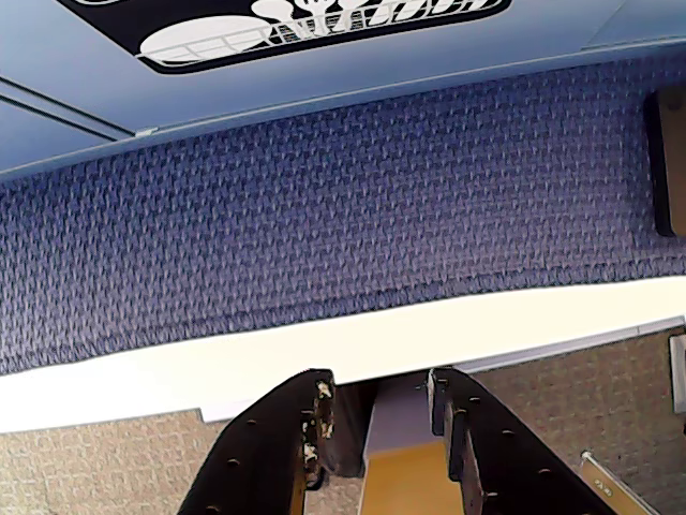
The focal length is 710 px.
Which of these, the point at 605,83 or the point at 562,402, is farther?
the point at 562,402

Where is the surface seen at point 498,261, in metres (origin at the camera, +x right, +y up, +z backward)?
(0.056, -0.003, -0.304)

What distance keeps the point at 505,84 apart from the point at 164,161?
5.84 inches

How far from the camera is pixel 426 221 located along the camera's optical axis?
301mm

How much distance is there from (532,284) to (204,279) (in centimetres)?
14.3

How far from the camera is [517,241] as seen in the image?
303mm

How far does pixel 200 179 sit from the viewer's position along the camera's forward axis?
298mm

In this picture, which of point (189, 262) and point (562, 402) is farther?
point (562, 402)

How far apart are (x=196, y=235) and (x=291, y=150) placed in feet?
0.180

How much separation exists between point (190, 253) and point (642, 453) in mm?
928

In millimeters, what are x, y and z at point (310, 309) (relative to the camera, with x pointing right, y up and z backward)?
(-26, -24, -308)

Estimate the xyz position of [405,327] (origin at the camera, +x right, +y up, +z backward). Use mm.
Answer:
(17, -34, -324)

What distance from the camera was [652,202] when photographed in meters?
0.301

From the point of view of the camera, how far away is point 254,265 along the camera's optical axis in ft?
0.998

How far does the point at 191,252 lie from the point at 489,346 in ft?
0.467

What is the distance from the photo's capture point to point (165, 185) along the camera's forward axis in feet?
0.980

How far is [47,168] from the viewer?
29.9 centimetres

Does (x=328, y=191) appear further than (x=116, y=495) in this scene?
No

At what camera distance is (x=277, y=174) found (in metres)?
0.298

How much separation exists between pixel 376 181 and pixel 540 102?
77 mm

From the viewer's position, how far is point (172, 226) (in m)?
0.302
